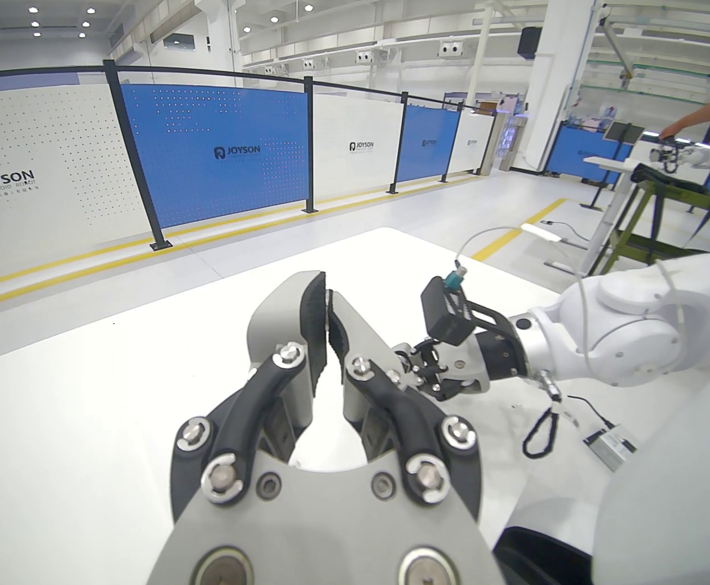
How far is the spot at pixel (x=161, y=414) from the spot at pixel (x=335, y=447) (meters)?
0.215 meters.

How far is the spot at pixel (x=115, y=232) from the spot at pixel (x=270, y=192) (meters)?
1.240 meters.

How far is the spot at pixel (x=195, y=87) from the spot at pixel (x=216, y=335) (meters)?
2.086 meters.

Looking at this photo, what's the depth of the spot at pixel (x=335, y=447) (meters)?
0.298 meters.

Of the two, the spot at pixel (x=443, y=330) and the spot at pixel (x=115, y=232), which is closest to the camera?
The spot at pixel (x=443, y=330).

